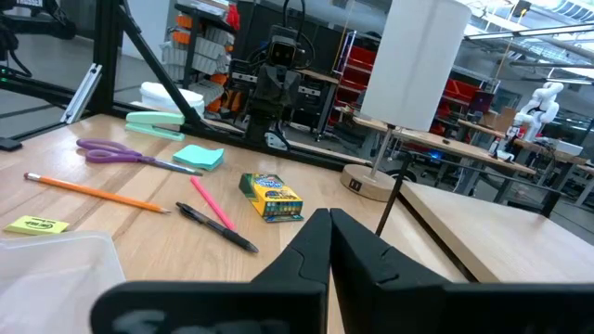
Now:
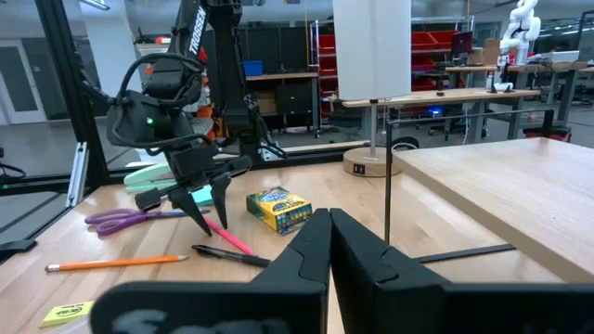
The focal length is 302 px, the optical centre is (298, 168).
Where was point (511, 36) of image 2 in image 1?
[528, 112]
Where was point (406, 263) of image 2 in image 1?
on the gripper
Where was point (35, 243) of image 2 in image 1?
[20, 146]
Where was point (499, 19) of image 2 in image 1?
[521, 92]
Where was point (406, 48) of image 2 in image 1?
[440, 89]
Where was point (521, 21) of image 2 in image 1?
[541, 102]
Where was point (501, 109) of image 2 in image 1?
[495, 175]
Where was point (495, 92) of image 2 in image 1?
[496, 158]
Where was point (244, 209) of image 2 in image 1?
[236, 185]
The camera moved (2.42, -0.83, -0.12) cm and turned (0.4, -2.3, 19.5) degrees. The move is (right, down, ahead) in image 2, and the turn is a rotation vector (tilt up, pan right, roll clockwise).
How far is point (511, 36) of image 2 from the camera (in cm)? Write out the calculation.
In image 1: (528, 112)
Lens distortion: small
Without the rotation = (528, 112) rotated by (-0.4, 2.3, -19.5) degrees = (514, 35)
Parallax in x = 514 - 511 = 3 px, too small to triangulate
Depth by eye ≈ 274.0 cm
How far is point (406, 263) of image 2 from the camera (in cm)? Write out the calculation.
In image 1: it moves with the camera, so can't triangulate
Depth by eye ≈ 6.5 cm
